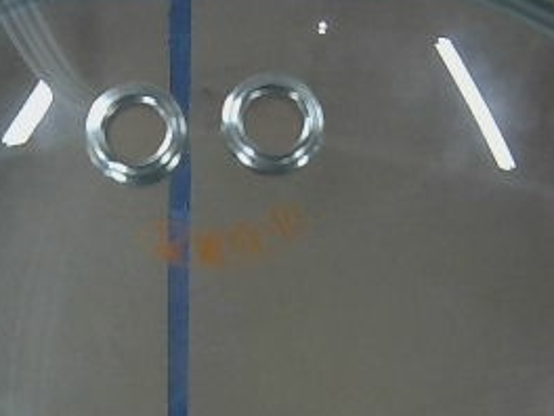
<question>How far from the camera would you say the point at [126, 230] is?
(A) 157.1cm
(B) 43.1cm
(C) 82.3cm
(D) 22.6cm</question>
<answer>(B)</answer>
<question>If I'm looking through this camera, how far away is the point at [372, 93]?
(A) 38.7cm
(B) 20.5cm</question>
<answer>(A)</answer>
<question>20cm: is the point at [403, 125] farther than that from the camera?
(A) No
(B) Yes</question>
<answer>(B)</answer>
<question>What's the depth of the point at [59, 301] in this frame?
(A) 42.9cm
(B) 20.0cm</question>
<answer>(A)</answer>
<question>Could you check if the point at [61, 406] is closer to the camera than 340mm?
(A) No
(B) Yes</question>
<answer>(A)</answer>
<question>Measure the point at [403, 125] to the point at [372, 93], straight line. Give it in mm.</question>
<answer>23mm.</answer>
